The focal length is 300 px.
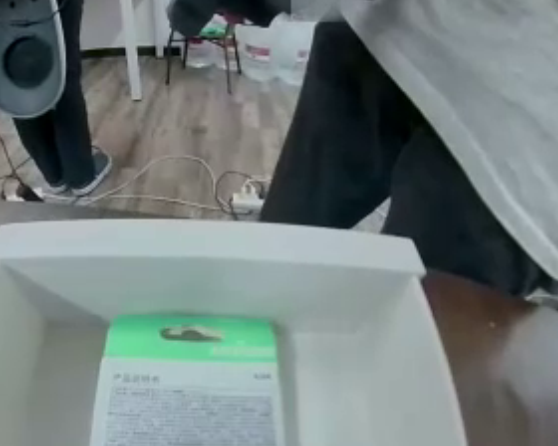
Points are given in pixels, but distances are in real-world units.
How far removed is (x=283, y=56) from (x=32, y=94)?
1754 millimetres

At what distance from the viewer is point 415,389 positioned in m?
0.10

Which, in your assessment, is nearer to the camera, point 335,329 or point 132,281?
point 132,281

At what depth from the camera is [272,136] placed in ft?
5.33

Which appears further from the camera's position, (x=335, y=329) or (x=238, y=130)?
(x=238, y=130)

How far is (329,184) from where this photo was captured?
0.42 m

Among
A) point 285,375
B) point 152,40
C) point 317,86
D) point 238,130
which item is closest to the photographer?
point 285,375

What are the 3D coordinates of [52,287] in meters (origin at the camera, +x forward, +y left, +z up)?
(0.095, 0.089, -0.021)

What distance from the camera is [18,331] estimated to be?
3.33 inches

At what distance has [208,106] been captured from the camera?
174.2 cm

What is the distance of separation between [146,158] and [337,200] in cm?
112.8

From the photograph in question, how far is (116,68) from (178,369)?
8.297 ft

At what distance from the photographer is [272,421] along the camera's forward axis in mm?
93

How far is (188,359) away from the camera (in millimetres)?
96

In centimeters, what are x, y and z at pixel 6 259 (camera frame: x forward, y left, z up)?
(8.1, 9.8, -0.7)

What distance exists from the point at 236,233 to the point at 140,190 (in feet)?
3.86

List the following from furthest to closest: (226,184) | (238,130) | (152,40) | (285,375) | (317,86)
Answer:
(152,40) → (238,130) → (226,184) → (317,86) → (285,375)

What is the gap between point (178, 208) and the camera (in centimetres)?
112.5

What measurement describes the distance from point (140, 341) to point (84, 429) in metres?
0.05

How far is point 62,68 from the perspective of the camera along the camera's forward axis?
0.75m

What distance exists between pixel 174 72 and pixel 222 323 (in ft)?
7.61

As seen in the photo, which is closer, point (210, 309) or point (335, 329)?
point (210, 309)

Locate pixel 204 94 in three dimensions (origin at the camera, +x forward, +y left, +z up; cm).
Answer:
(184.4, 41.7, 80.5)
